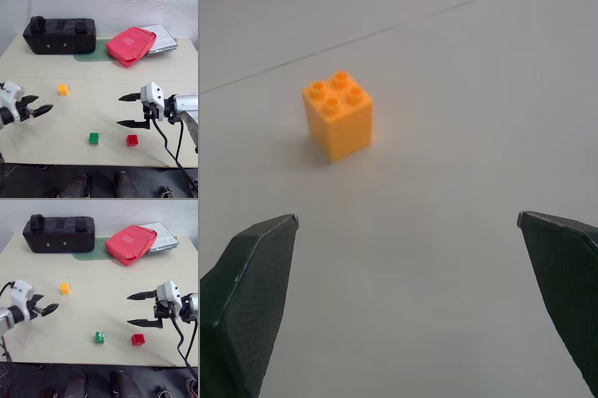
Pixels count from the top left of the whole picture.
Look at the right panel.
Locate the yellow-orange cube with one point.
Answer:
(337, 114)

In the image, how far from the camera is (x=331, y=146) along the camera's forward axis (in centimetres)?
19.5

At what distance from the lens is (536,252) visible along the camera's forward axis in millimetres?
93

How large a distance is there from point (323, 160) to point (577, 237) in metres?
0.162

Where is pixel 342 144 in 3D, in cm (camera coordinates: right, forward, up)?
(-3.5, 19.9, 3.3)

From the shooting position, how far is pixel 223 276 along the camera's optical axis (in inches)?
2.34

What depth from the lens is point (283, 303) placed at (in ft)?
0.269

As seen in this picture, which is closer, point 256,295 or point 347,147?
point 256,295

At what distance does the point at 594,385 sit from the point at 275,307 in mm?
71

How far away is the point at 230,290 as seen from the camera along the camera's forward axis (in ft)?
0.187

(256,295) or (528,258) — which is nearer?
(256,295)

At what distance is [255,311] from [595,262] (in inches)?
2.78

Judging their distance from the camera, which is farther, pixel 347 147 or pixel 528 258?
pixel 347 147

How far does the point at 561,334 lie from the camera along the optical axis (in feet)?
0.265

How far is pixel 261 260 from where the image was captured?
2.69 inches

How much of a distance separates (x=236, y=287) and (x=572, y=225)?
0.076 m

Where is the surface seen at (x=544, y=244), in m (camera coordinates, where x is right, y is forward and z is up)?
(0.038, 0.089, -0.012)

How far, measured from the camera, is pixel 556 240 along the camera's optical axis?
0.274ft
